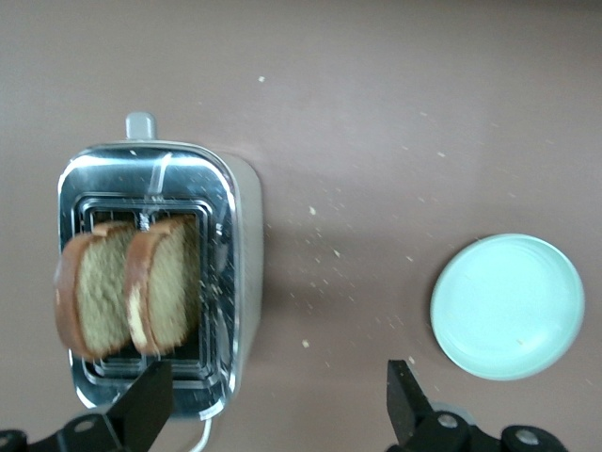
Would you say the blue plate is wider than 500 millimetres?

No.

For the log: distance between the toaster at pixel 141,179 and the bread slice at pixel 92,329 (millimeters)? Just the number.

122

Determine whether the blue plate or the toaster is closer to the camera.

toaster

